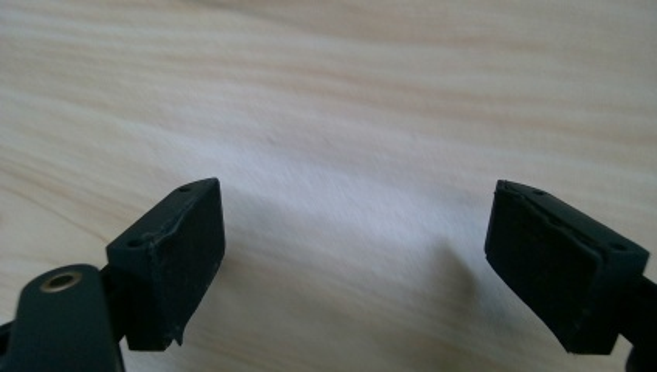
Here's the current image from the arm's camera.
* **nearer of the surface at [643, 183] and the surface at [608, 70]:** surface at [643, 183]
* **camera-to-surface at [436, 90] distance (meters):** 0.137
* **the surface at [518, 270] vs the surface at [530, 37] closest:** surface at [518, 270]
